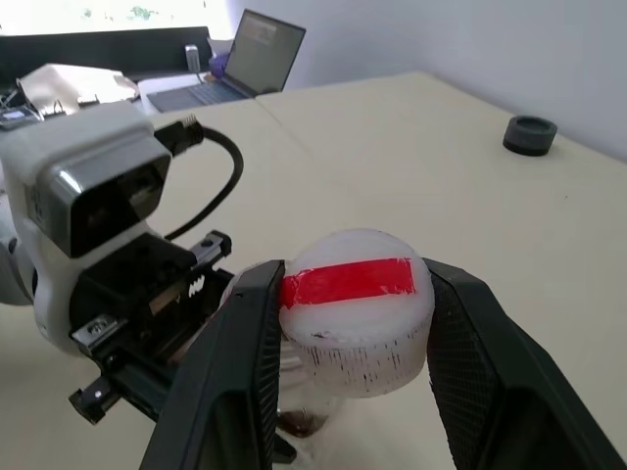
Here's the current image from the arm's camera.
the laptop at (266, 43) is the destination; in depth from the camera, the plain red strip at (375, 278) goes farther
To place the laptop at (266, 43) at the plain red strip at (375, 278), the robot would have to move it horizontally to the right in the image.
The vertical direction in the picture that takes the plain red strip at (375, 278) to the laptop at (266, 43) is up.
